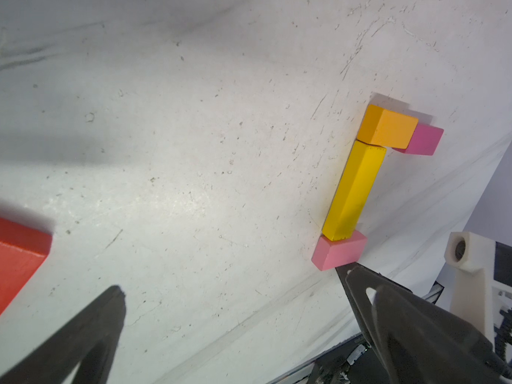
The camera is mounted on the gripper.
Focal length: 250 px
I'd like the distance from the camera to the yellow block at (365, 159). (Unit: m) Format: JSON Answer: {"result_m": 0.214}
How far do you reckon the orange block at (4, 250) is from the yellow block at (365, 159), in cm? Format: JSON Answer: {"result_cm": 23.3}
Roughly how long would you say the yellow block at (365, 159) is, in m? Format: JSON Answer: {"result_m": 0.089}
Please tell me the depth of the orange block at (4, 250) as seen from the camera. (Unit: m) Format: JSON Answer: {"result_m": 0.107}
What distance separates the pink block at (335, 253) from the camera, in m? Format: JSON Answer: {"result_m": 0.247}
